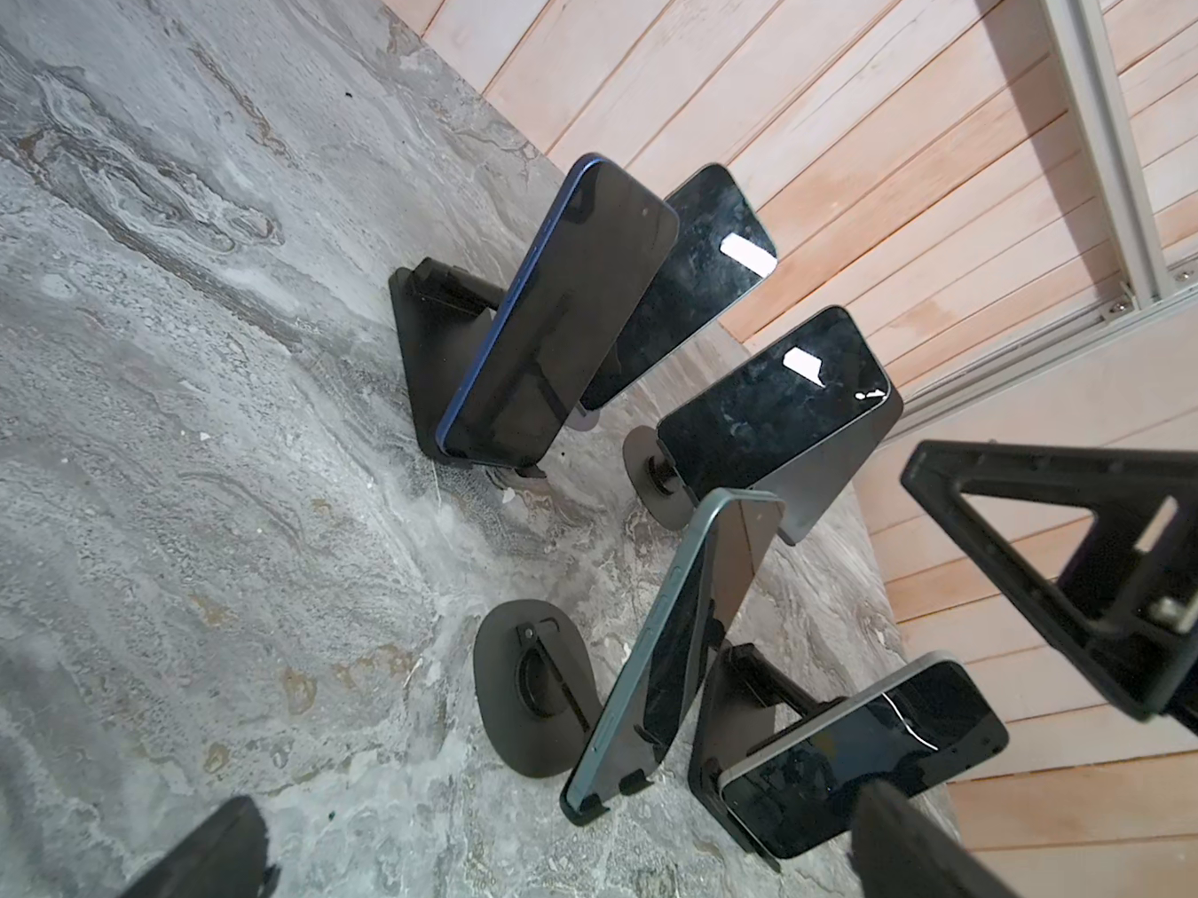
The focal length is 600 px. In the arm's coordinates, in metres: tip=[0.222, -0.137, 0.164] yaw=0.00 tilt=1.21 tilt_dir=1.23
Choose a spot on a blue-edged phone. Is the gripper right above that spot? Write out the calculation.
Blue-edged phone: pixel (607, 231)
Where the gripper would land: (219, 886)
Error right in the image ≈ 0.051 m
Error up in the image ≈ 0.226 m
Image right, in the arm's axes = (cos(yaw), sin(yaw)) = (cos(0.00), sin(0.00)) = (1.000, 0.000)
Image up, in the arm's axes = (-sin(yaw), cos(yaw)) = (0.000, 1.000)
Move = error right · image right + error up · image up = 0.051 · (1.000, 0.000) + 0.226 · (0.000, 1.000) = (0.051, 0.226) m
Goal = tip + move = (0.222, -0.137) + (0.051, 0.226) = (0.273, 0.089) m
Length of the move = √(0.051² + 0.226²) = 0.232 m
Lined up (within 0.02 m)? 0.232 ≥ 0.02, so no
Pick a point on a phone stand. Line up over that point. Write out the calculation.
Phone stand: pixel (536, 693)
Where the gripper would land: (219, 886)
Error right in the image ≈ 0.125 m
Error up in the image ≈ 0.081 m
Image right, in the arm's axes = (cos(yaw), sin(yaw)) = (cos(0.00), sin(0.00)) = (1.000, 0.000)
Image up, in the arm's axes = (-sin(yaw), cos(yaw)) = (0.000, 1.000)
Move = error right · image right + error up · image up = 0.125 · (1.000, 0.000) + 0.081 · (0.000, 1.000) = (0.125, 0.081) m
Goal = tip + move = (0.222, -0.137) + (0.125, 0.081) = (0.347, -0.056) m
Length of the move = √(0.125² + 0.081²) = 0.149 m
Lined up to begin with (within 0.02 m)? 0.149 ≥ 0.02, so no
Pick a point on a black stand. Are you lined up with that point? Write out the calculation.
Black stand: pixel (744, 697)
Where the gripper would land: (219, 886)
Error right in the image ≈ 0.318 m
Error up in the image ≈ 0.117 m
Image right, in the arm's axes = (cos(yaw), sin(yaw)) = (cos(0.00), sin(0.00)) = (1.000, 0.000)
Image up, in the arm's axes = (-sin(yaw), cos(yaw)) = (0.000, 1.000)
Move = error right · image right + error up · image up = 0.318 · (1.000, 0.000) + 0.117 · (0.000, 1.000) = (0.318, 0.117) m
Goal = tip + move = (0.222, -0.137) + (0.318, 0.117) = (0.540, -0.020) m
Length of the move = √(0.318² + 0.117²) = 0.339 m
Lined up (within 0.02 m)? 0.339 ≥ 0.02, so no
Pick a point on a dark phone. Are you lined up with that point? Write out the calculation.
Dark phone: pixel (926, 726)
Where the gripper would land: (219, 886)
Error right in the image ≈ 0.293 m
Error up in the image ≈ 0.070 m
Image right, in the arm's axes = (cos(yaw), sin(yaw)) = (cos(0.00), sin(0.00)) = (1.000, 0.000)
Image up, in the arm's axes = (-sin(yaw), cos(yaw)) = (0.000, 1.000)
Move = error right · image right + error up · image up = 0.293 · (1.000, 0.000) + 0.070 · (0.000, 1.000) = (0.293, 0.070) m
Goal = tip + move = (0.222, -0.137) + (0.293, 0.070) = (0.515, -0.067) m
Length of the move = √(0.293² + 0.070²) = 0.301 m
Lined up (within 0.02 m)? 0.301 ≥ 0.02, so no
